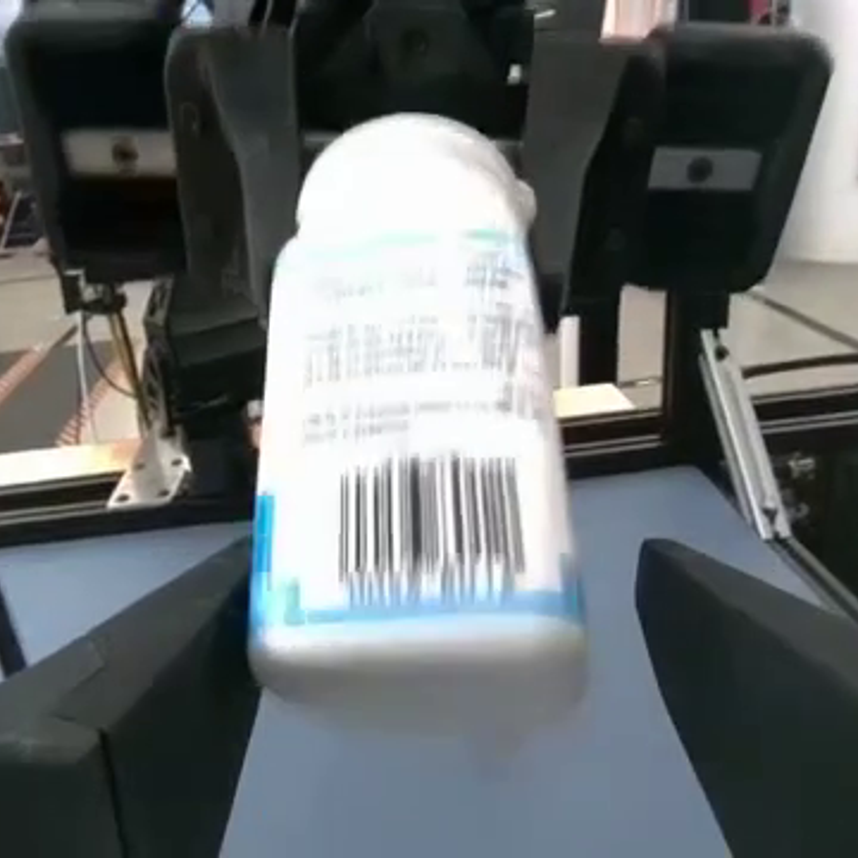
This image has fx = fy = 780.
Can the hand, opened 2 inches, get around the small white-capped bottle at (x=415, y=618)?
Yes.
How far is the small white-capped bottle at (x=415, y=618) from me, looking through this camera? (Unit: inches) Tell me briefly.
Close to 3 inches.
